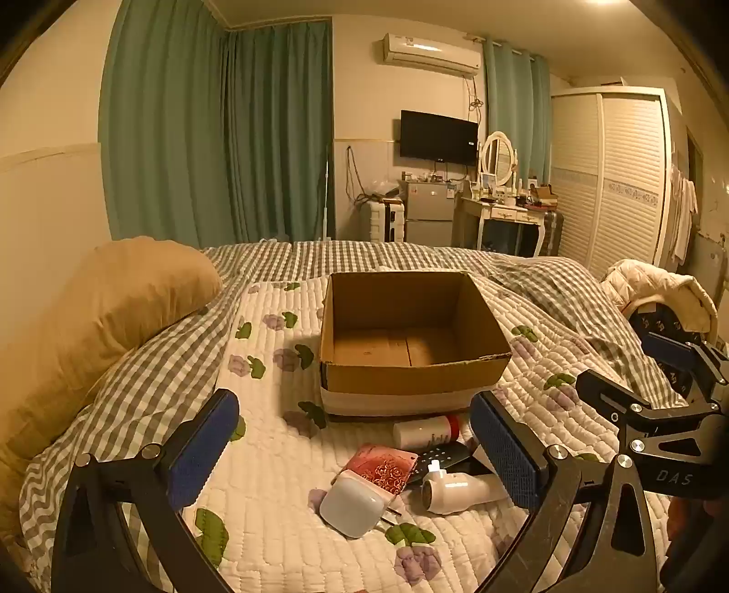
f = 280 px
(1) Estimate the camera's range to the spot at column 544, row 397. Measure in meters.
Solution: It's 0.294m away.
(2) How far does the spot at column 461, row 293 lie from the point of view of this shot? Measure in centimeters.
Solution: Approximately 44.4cm.
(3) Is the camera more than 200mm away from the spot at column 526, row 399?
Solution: yes
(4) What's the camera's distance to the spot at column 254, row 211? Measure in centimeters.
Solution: Approximately 229.7cm.
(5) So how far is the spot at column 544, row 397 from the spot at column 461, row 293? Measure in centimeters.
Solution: Roughly 21.9cm in a straight line.
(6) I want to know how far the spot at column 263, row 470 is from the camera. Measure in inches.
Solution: 8.6in or so.
